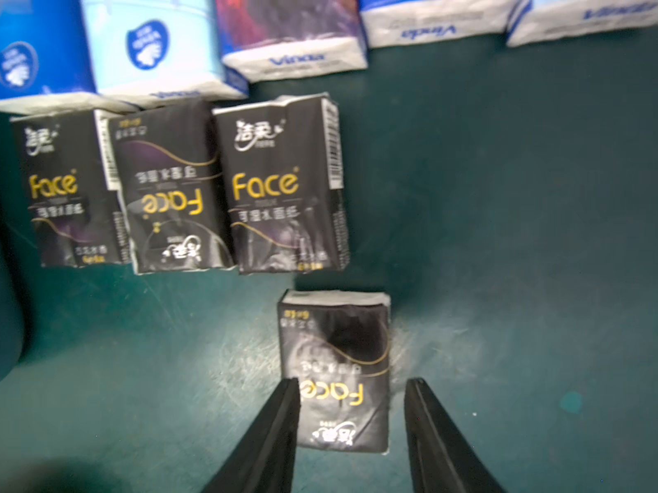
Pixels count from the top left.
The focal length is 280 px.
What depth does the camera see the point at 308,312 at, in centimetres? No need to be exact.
Approximately 12 centimetres
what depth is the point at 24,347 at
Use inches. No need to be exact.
Approximately 7 inches
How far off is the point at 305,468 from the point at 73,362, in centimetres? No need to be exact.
Approximately 15 centimetres
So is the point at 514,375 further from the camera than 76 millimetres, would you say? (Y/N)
Y
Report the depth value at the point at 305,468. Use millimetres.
Approximately 152 millimetres
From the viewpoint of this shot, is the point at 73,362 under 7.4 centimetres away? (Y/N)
N
